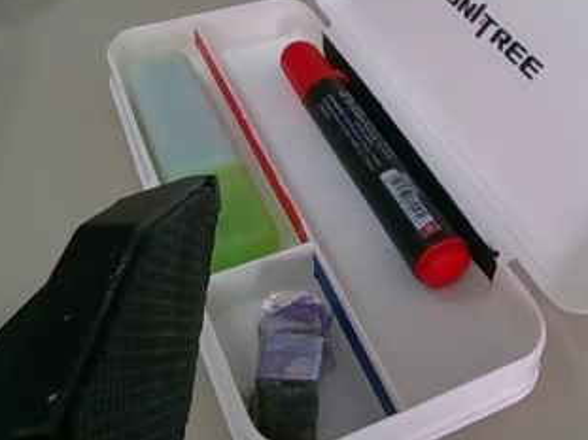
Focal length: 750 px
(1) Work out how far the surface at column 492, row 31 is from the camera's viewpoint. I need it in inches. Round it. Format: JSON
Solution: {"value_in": 9}
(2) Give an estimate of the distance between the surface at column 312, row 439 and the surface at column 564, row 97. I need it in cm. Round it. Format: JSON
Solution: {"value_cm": 12}
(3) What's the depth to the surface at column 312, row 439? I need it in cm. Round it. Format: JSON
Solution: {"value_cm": 20}
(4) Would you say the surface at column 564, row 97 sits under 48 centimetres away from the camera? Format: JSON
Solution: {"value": true}
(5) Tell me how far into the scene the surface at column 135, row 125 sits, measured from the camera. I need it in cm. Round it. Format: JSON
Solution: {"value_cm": 28}
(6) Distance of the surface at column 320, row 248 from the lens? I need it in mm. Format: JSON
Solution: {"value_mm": 248}
